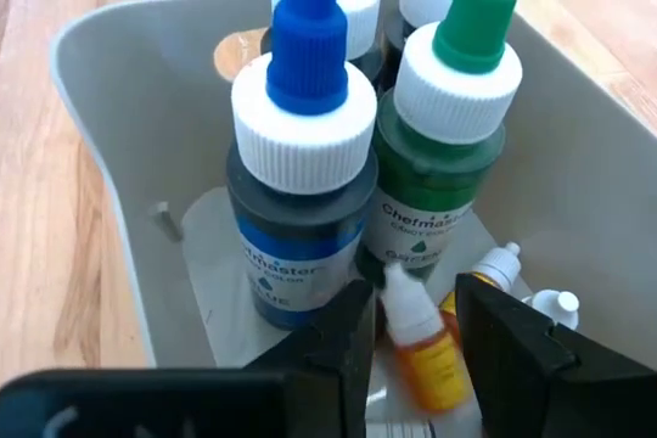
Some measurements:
Q: Sweeping your eyes across this photo in one direction, from which side, left or right, should you start so that the small orange bottle at <421, 335> is seen before the blue-tipped bottle at <296, 183>?
A: Right.
Q: Which way should the camera turn, right or left, for the bin at <645, 208> to leave the frame before whatever is at the centre of the current view does?
A: Left.
Q: Consider two statements: the blue-tipped bottle at <296, 183> is to the right of the green-tipped bottle at <443, 158>, and the blue-tipped bottle at <296, 183> is to the left of the green-tipped bottle at <443, 158>. Which statement fails, the first claim or the second claim?
A: The first claim.
Q: Suppose both were swapped for identical balls at the same spots. Which ball would appear tinier, the blue-tipped bottle at <296, 183> or the small orange bottle at <421, 335>?
A: The small orange bottle.
